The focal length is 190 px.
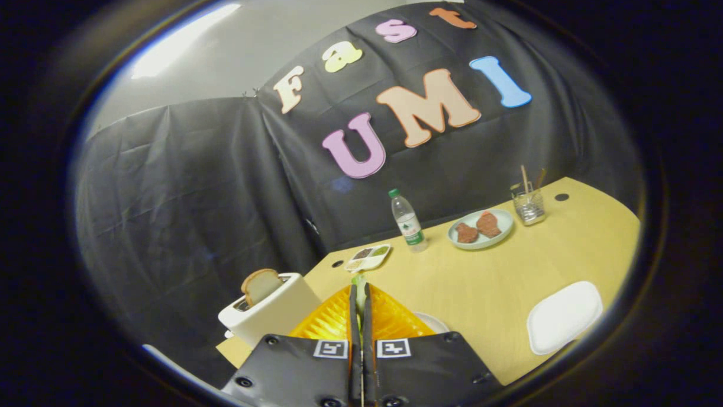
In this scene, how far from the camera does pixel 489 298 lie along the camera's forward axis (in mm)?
258

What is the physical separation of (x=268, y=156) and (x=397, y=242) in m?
0.925

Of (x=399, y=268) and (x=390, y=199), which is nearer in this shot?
(x=399, y=268)

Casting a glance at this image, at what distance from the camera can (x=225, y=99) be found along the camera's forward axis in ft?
3.074

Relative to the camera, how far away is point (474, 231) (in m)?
0.504

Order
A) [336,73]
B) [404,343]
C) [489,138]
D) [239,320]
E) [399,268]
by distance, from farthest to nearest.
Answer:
1. [336,73]
2. [489,138]
3. [399,268]
4. [239,320]
5. [404,343]

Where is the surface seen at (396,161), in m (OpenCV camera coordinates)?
(0.159, -0.225, 0.872)

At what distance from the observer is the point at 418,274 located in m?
0.469

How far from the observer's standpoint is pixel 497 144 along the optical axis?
24.88 inches

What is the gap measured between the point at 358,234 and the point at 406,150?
57.4 centimetres

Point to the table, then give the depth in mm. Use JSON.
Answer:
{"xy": [483, 287], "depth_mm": 298}

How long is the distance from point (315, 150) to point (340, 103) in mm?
333

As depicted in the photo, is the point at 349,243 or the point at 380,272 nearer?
the point at 380,272

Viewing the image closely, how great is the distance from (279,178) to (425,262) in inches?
36.79

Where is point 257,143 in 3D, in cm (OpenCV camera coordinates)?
(-65.3, -43.7, 104.1)

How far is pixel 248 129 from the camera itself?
1.018 meters

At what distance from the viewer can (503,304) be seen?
22.4 cm

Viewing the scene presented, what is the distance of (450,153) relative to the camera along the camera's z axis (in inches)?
29.37
